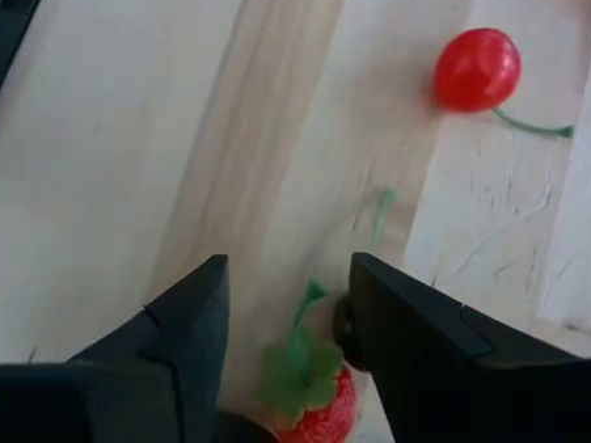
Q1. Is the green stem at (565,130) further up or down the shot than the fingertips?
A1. In the shot, the green stem at (565,130) appears further up.

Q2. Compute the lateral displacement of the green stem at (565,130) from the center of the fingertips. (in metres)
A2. I'd say 0.095 metres to the right.

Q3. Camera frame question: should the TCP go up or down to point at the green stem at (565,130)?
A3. It's up.

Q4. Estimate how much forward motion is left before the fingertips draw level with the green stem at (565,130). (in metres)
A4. The green stem at (565,130): 0.049 metres.

